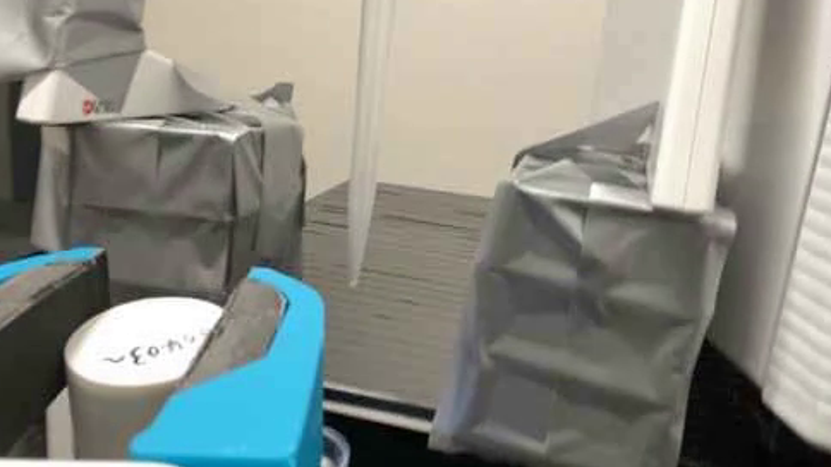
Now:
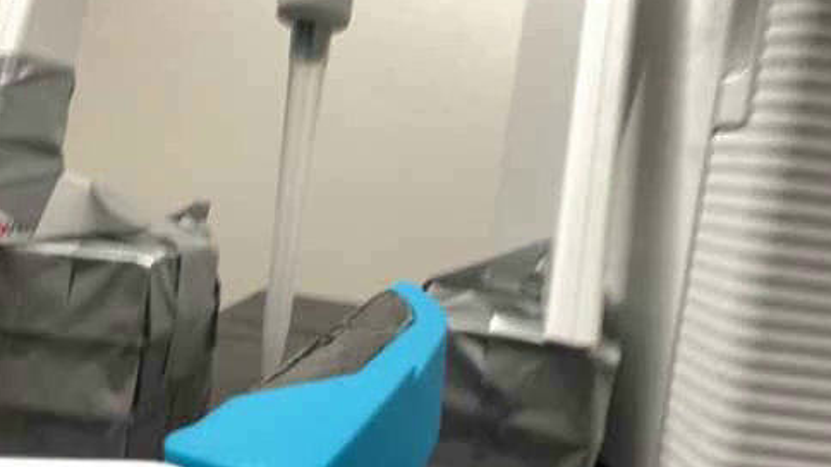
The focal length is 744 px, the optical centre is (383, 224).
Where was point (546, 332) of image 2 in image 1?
[654, 198]
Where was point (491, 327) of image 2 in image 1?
[591, 194]
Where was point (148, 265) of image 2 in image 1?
[232, 140]
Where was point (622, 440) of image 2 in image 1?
[733, 316]
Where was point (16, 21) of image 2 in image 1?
out of view
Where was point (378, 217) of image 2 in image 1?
[468, 99]
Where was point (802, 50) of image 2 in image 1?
out of view
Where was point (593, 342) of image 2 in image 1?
[706, 209]
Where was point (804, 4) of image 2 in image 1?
out of view
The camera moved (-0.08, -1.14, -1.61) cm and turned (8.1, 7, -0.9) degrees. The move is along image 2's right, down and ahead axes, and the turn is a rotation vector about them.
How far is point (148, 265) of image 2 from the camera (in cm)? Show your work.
Match in image 1: (232, 140)
Lens distortion: small
With the camera's turn undone = (232, 140) rotated by (-8.1, -7, 0.9) degrees = (136, 241)
Disparity in y = 241 − 265 = -24 px
Pixels from centre = 241 − 224 = 17 px
Depth = (focal length × move down − pixels from centre × move ahead) / disparity = (744 × (-1.14) − 17 × (-1.61)) / (-24) = (-848.16 − (-27.37)) / (-24) = -820.79 / (-24) = 34.2 cm
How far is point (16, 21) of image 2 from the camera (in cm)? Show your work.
Match in image 1: out of view, so can't triangulate
Depth by eye ≈ 36.1 cm
